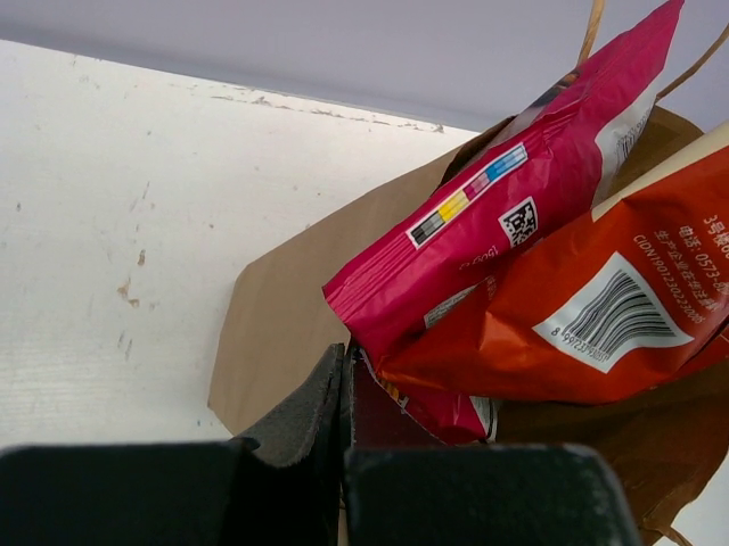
Query: Which is closest to the camera between the point at 594,98 and the point at 122,241?
A: the point at 594,98
B: the point at 122,241
Result: A
Query: camera to the point at 153,23 distance pls
A: 40.9 cm
B: 62.0 cm
Result: A
Query: What's the depth to the point at 365,415?
A: 5.9 cm
B: 4.0 cm
C: 8.7 cm
Result: C
Query: Compute the norm of the vector from the point at 183,120 to the point at 153,23.
A: 2.9 cm
B: 8.7 cm
C: 5.0 cm
D: 15.1 cm
Result: B
Query: Please report the distance between the lens and the point at 614,263.
A: 6.8 cm
B: 12.4 cm
Result: B
Query: In this picture, how far from the camera is the point at 226,123?
A: 12.7 cm
B: 19.5 cm
C: 29.9 cm
D: 45.8 cm
Result: D
Query: Tell me the distance from the camera to the point at 183,120.
A: 21.6 cm
B: 44.0 cm
C: 10.6 cm
Result: B
Query: In three-dimensional space, how far apart are the point at 365,415 and the point at 122,241?
A: 37.8 cm
B: 75.7 cm
Result: A
